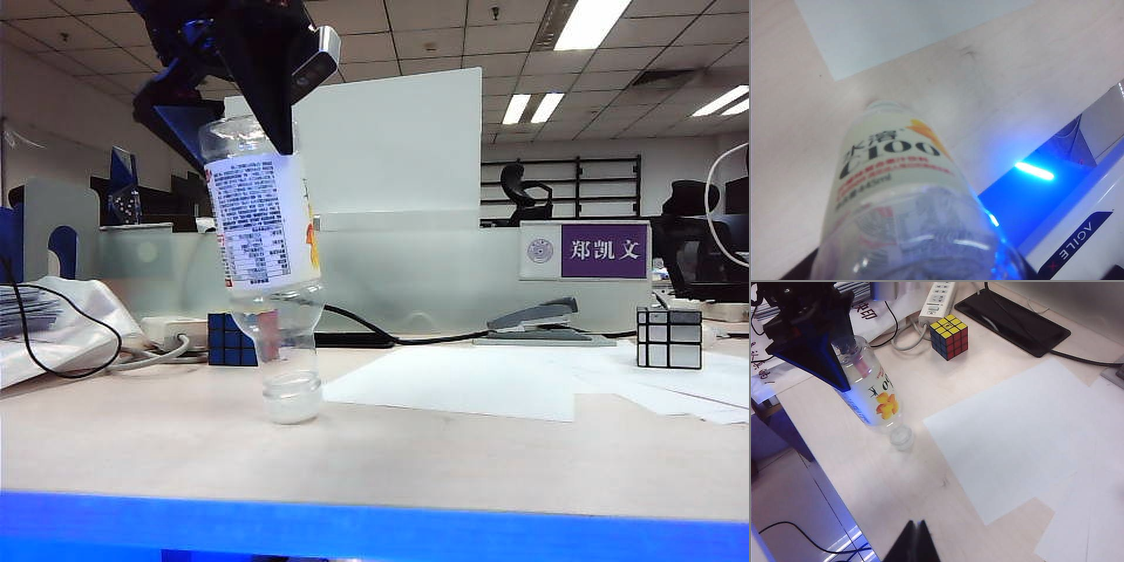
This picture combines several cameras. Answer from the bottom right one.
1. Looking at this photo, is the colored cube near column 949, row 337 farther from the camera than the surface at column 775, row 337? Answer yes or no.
Yes
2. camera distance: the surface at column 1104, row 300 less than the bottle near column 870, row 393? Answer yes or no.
No
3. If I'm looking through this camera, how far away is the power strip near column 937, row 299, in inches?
Roughly 24.6 inches.
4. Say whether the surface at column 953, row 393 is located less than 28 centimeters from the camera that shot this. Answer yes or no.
No
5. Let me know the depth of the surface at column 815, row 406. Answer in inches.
That's 20.7 inches.
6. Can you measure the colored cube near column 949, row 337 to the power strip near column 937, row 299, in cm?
roughly 15.7 centimeters
